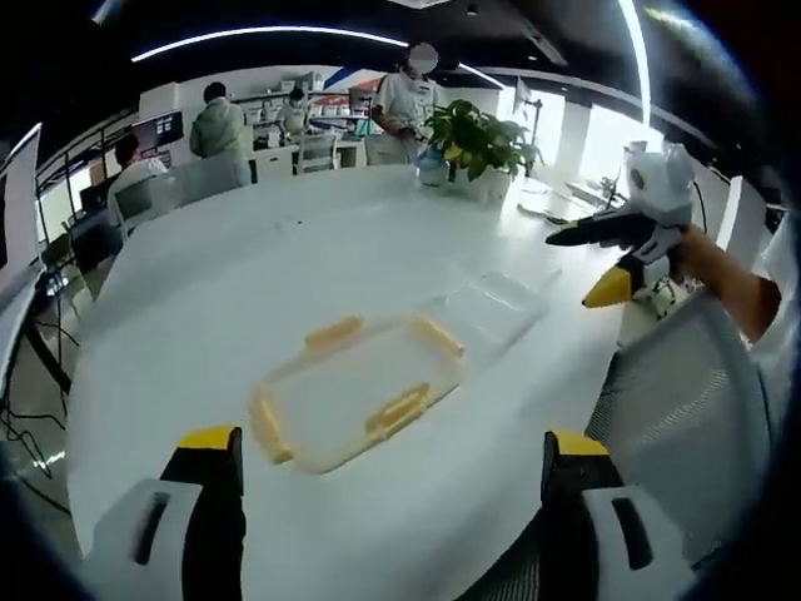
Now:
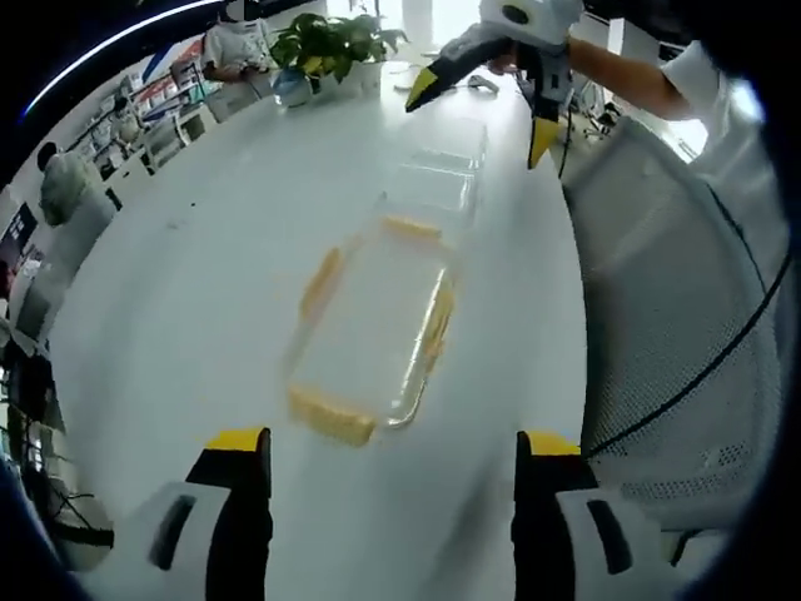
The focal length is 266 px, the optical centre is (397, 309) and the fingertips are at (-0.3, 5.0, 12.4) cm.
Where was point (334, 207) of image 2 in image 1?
[394, 287]
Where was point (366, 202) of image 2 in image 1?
[420, 297]
